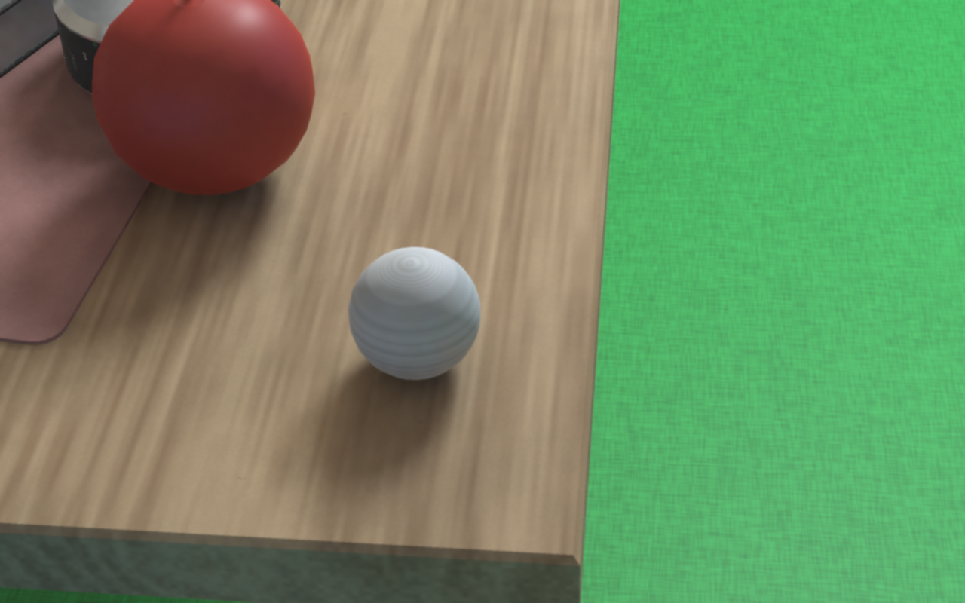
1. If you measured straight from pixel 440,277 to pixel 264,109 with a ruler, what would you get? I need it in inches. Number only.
4
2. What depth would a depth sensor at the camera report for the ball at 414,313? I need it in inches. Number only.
18
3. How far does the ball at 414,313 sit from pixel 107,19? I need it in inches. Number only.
8
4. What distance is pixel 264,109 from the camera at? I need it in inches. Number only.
21
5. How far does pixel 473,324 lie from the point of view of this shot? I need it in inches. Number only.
19
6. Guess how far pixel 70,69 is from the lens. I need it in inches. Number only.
24
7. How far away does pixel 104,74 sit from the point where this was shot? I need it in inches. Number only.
21
